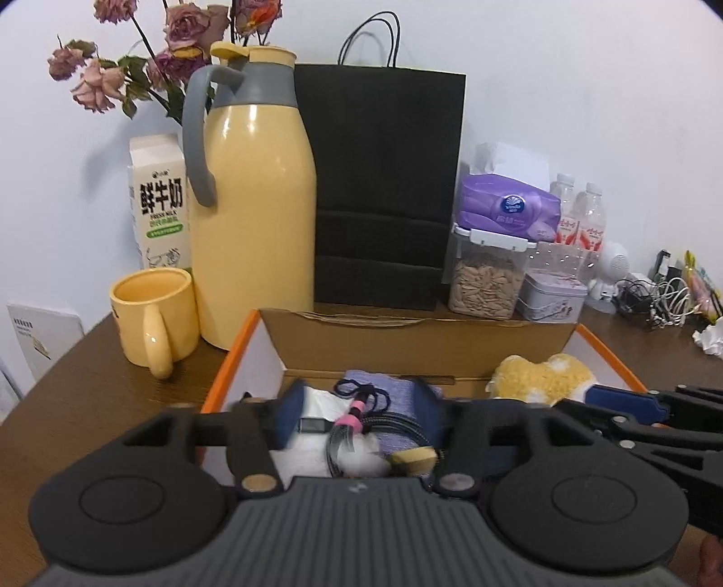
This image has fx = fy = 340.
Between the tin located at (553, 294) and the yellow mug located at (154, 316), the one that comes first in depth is the yellow mug.
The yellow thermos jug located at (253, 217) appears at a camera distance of 288 mm.
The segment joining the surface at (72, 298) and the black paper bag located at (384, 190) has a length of 789 mm.
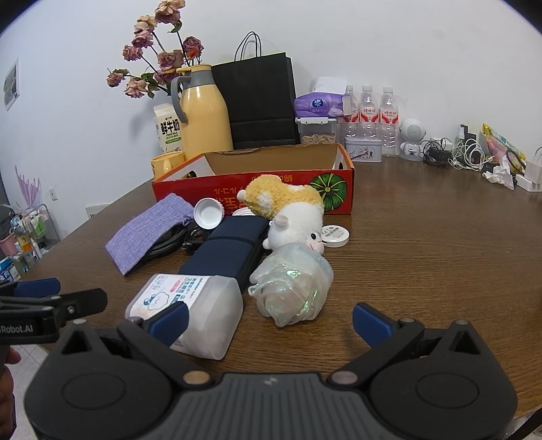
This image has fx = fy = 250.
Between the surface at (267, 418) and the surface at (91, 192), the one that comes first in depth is the surface at (267, 418).
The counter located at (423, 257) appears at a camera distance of 257 mm.
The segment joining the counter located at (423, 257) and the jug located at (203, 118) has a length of 574 mm.
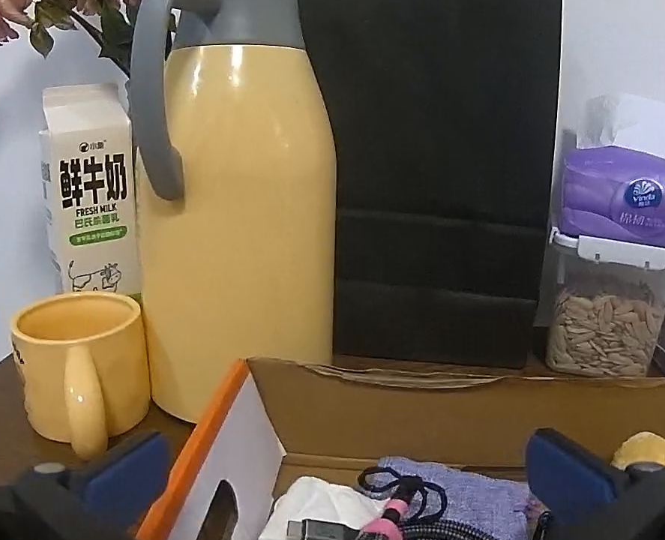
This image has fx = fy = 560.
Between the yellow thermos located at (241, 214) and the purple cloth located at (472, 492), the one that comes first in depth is the purple cloth.
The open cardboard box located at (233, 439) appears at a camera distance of 264 mm.
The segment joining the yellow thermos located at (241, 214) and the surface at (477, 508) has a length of 213 mm.
